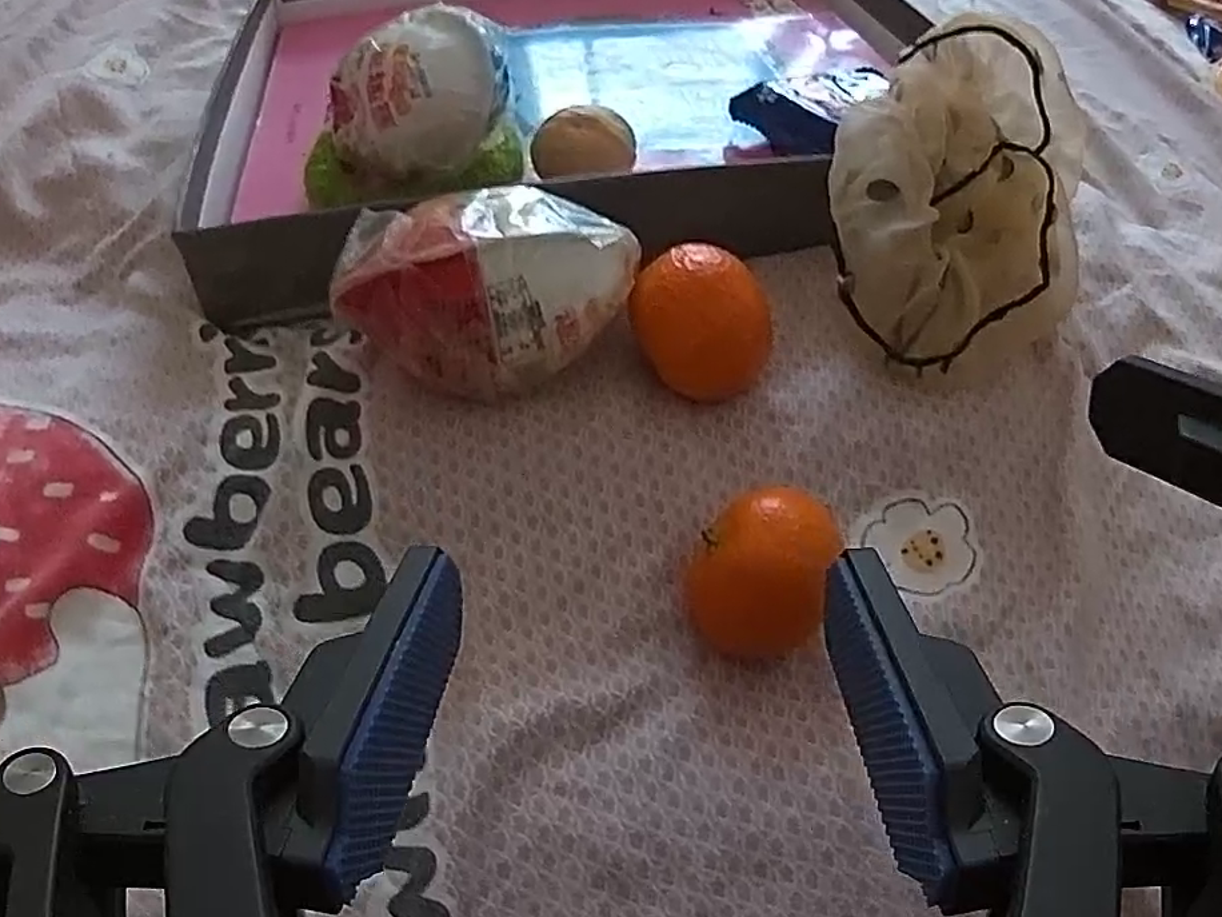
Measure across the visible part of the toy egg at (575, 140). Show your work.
Physical span ≈ 3.3 cm
Edge pixels: (532, 144), (634, 136)
Span in the image = √((634 - 532)² + (144 - 136)²) = 102 px
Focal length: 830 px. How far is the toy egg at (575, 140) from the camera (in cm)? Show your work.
Distance from the camera = focal length × physical span / span in the image = 830 × 3.3 / 102 = 26.9 cm
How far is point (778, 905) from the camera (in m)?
0.133
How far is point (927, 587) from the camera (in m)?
0.188
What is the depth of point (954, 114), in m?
0.227
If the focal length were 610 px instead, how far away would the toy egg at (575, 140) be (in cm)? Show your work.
Distance from the camera = focal length × physical span / span in the image = 610 × 3.3 / 102 = 19.7 cm
